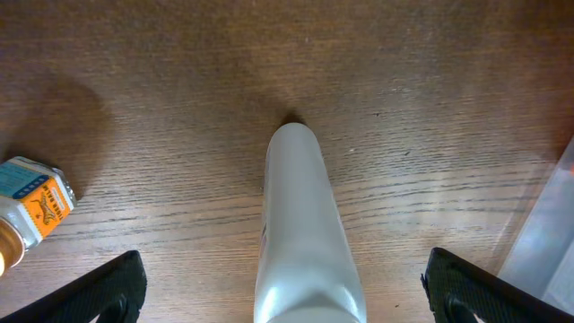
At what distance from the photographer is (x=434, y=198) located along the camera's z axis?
17.9 cm

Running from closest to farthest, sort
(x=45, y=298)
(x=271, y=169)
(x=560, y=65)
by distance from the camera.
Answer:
(x=45, y=298) → (x=271, y=169) → (x=560, y=65)

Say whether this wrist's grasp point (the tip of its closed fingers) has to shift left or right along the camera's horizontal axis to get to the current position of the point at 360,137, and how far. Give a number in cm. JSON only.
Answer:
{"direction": "right", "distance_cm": 4.1}

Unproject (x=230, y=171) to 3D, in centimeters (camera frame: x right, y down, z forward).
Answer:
(-3.3, 0.6, 16.7)

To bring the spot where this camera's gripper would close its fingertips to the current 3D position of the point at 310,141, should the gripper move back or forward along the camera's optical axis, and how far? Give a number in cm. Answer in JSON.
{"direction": "forward", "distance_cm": 4.0}

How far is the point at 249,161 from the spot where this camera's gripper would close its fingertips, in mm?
80

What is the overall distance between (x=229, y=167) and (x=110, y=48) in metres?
0.08

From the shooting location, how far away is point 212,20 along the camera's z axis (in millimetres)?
131

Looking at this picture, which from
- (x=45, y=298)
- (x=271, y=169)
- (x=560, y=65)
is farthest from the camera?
(x=560, y=65)

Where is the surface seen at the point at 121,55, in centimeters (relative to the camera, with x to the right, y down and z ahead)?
(-7.9, -5.1, 13.7)

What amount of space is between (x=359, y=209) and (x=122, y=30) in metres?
0.16

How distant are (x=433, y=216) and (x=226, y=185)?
131mm

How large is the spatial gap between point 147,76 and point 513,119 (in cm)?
19.2

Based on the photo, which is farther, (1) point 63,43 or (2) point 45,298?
(1) point 63,43

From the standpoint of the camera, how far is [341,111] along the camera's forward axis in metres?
0.15

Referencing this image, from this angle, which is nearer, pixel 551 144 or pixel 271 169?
pixel 271 169

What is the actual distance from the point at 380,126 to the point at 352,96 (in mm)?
24

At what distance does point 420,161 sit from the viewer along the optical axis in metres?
0.17

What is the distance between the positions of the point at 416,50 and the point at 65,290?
159 mm

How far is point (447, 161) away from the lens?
166 millimetres

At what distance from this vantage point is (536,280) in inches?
8.23

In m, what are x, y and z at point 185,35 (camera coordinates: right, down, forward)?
(-0.047, -0.059, 0.134)

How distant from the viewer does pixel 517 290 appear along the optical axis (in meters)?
0.07

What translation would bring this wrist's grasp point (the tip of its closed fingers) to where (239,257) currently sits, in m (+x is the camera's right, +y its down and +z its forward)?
(-0.032, 0.031, 0.102)

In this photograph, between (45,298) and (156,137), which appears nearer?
(45,298)

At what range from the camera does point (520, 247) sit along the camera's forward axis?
196 millimetres

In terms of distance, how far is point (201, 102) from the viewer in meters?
0.15
